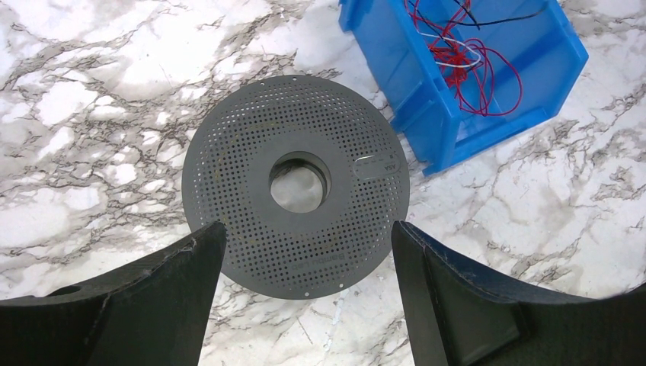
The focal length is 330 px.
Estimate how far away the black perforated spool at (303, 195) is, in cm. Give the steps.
Actual span ≈ 19.8 cm
Edges: (231, 95), (363, 277)
Span in pixels = √((363 − 231)² + (277 − 95)²) = 225 px
Distance = focal length × actual span / span in pixels = 330 × 19.8 / 225 = 29.0 cm
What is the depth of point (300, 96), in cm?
30.1
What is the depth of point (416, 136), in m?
0.345
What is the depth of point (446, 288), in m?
0.087
